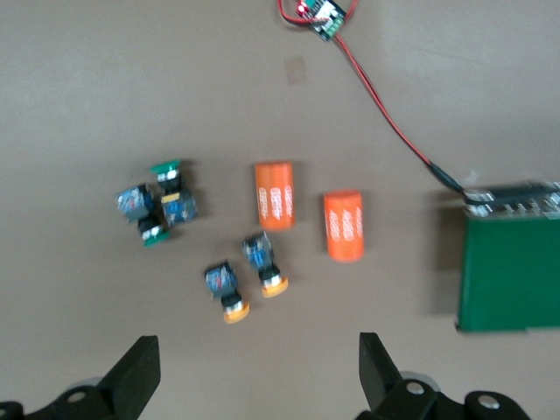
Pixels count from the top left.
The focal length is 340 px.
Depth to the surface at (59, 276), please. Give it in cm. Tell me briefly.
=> Looking through the camera, the surface at (59, 276) is about 49.9 cm away.
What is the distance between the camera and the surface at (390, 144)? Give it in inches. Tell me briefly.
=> Looking through the camera, the surface at (390, 144) is about 16.7 in away.
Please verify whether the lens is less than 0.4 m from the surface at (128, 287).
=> no
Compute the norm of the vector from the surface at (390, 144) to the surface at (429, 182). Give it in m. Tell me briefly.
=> The surface at (390, 144) and the surface at (429, 182) are 0.071 m apart.
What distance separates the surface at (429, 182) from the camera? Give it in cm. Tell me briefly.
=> In this image, the depth of the surface at (429, 182) is roughly 43.5 cm.
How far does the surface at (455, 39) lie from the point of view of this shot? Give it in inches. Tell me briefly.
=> From the viewpoint of this photo, the surface at (455, 39) is 15.1 in away.
